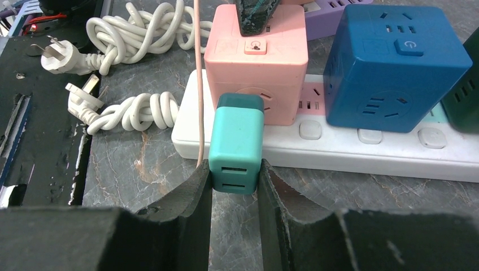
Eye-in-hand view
The object referred to as the teal plug @ <238, 124> is roughly 0.056 meters long.
The dark green adapter @ <461, 99> and the long white power strip @ <433, 152> sit about 0.041 meters from each other.
Side to side, the width of the teal plug @ <238, 124> is about 0.025 meters.
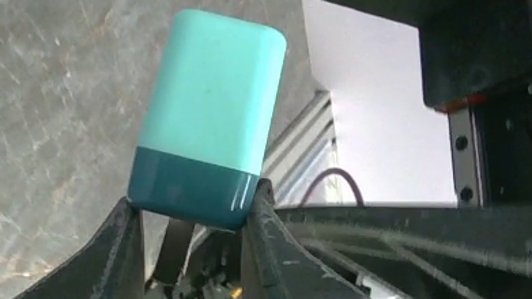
The object referred to as the plug @ <202, 142> is roughly 0.045 meters long.
Side to side, the width of the plug @ <202, 142> is about 0.027 meters.
